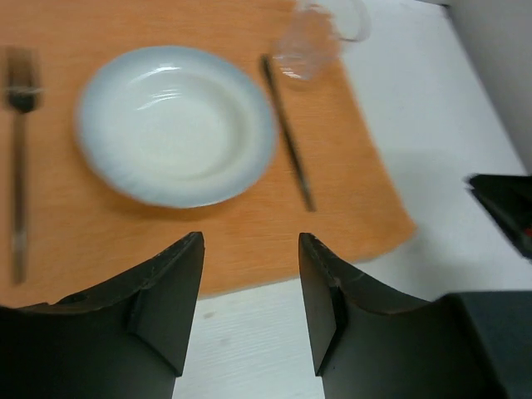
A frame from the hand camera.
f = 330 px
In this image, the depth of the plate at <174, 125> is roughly 33 cm.
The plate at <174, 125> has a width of 18 cm.
